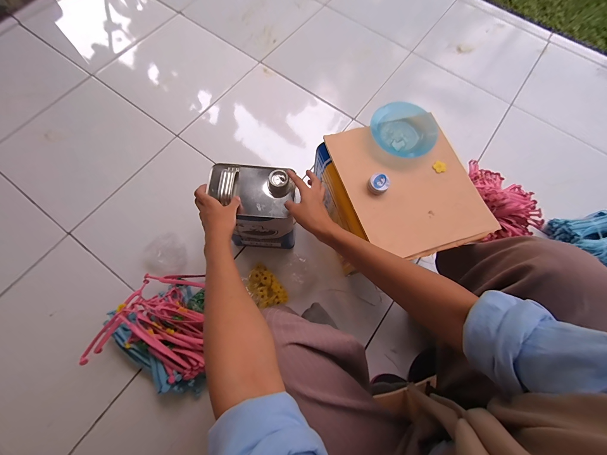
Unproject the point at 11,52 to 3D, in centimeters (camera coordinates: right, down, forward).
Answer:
(-87.1, -52.3, 76.3)

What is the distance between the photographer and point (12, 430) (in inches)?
21.14

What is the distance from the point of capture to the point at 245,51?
0.890 meters

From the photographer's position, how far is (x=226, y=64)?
34.86 inches

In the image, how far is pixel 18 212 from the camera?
719 mm

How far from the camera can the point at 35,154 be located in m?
0.746

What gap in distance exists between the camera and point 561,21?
52.90 inches

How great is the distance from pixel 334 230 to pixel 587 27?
81.77 inches

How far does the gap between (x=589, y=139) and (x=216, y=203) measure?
1507mm

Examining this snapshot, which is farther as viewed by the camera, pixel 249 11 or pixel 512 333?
pixel 249 11

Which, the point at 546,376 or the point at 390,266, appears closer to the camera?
the point at 546,376

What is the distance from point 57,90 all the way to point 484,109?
138.5 cm

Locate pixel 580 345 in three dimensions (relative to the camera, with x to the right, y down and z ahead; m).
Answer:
(0.213, 0.091, 0.196)

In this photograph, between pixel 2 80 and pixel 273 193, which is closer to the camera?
pixel 273 193

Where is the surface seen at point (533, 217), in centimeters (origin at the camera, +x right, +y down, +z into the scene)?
(56.7, -2.4, 62.9)

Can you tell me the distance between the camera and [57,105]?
2.512ft

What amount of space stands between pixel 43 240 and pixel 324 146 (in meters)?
0.828

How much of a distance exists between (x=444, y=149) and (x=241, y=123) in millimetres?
595

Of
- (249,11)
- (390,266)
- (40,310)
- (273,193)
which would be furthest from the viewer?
(249,11)

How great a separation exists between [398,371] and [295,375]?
1.388ft

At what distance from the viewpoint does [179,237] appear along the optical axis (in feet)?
2.117

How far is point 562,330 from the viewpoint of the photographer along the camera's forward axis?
214mm

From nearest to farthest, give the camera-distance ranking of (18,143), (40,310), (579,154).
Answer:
(40,310), (18,143), (579,154)
